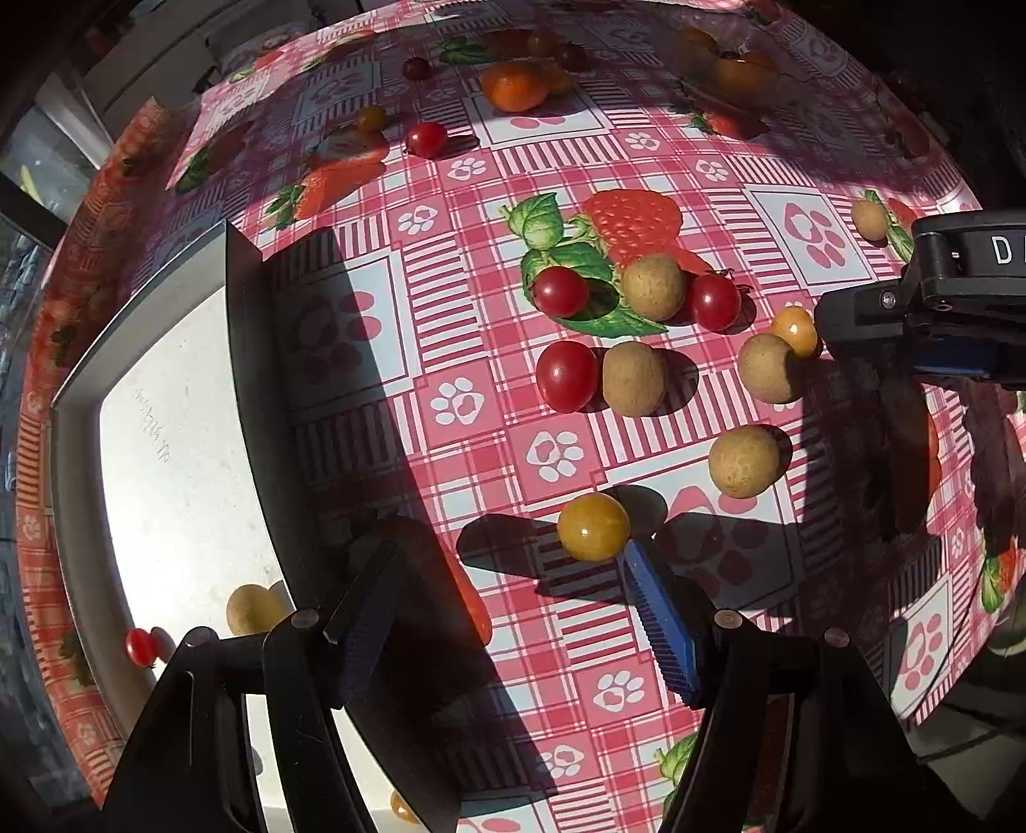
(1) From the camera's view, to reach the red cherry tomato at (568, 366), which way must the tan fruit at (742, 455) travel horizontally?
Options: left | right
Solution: left
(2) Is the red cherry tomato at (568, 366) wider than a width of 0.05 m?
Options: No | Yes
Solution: No
